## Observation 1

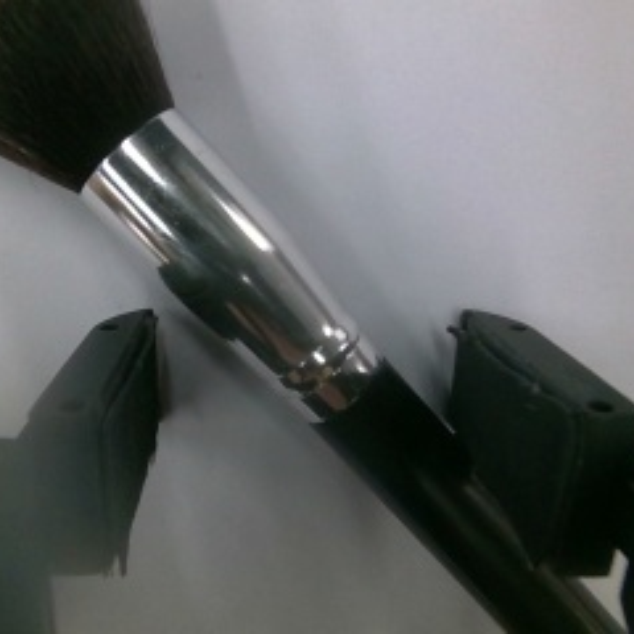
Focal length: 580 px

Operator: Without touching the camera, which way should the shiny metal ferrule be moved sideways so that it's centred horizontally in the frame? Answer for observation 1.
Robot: Right
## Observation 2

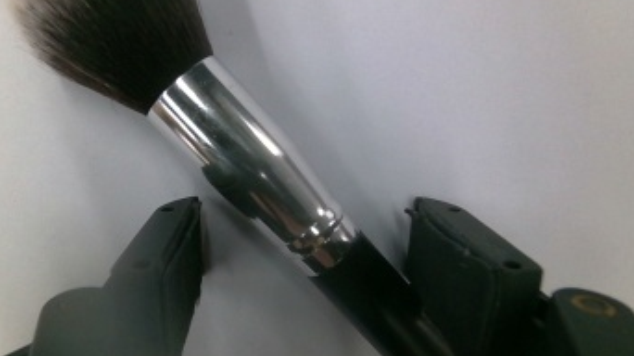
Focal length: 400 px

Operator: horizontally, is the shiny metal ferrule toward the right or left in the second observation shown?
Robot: Left
